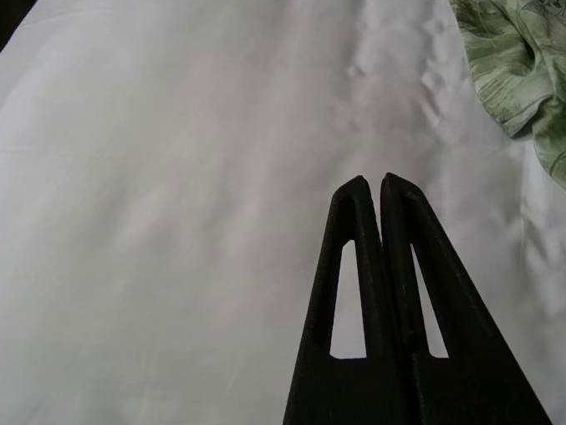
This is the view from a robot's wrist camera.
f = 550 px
Q1. What margin of depth does point (479,99) have over point (229,292)? No need to be exact.
A1. Around 10 centimetres.

Q2. How far back from the lens is point (233,324)? No need to be exact.
A2. Around 30 centimetres.

Q3. Depth to point (105,139), please. No need to be exact.
A3. Around 38 centimetres.

